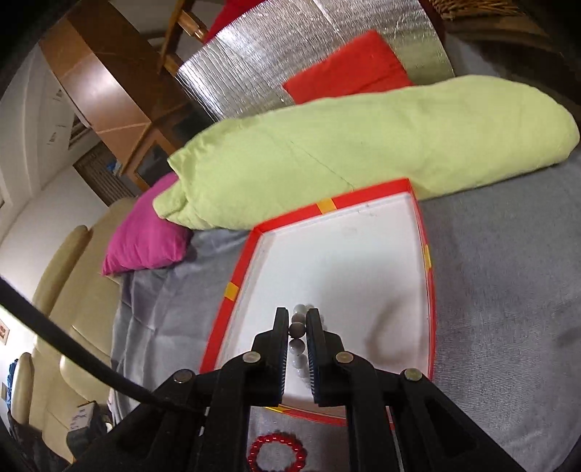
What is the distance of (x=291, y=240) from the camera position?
346 mm

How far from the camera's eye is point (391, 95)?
252mm

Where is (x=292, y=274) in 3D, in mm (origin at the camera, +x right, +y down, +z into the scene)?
(-3, 25, 299)

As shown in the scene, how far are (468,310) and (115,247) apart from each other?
0.814 metres

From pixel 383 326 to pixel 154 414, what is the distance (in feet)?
0.613

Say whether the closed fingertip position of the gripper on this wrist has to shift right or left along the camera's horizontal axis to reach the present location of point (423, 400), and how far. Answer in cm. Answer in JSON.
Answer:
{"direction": "right", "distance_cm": 3.9}

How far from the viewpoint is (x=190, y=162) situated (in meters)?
0.431

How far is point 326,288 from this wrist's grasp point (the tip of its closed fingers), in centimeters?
12.7

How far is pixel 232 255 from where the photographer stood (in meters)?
0.457

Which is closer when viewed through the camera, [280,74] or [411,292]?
[411,292]

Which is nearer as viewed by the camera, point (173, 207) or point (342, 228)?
point (342, 228)

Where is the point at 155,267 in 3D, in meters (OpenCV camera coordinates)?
(-0.411, 0.035, 0.572)

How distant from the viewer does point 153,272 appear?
596 mm

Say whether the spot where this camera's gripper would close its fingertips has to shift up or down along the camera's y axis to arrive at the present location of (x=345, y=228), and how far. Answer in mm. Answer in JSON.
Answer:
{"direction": "up", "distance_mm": 73}

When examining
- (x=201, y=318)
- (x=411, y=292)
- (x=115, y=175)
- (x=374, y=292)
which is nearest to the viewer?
(x=411, y=292)

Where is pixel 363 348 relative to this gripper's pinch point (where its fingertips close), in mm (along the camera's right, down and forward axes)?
(61, 46, 52)

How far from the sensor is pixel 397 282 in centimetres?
20.3

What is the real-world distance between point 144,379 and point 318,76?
0.979 meters

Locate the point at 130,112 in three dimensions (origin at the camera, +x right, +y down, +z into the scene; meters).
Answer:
(-0.692, -0.607, 0.605)

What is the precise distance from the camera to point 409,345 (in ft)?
0.521

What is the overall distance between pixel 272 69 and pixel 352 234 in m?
0.768

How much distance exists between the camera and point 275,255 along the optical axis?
347 mm

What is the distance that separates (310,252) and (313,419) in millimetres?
210

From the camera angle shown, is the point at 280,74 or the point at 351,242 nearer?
the point at 351,242

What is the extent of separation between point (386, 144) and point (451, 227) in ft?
0.409

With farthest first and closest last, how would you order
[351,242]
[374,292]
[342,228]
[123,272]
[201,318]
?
[123,272] → [201,318] → [342,228] → [351,242] → [374,292]

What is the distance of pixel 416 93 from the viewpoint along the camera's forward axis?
9.44 inches
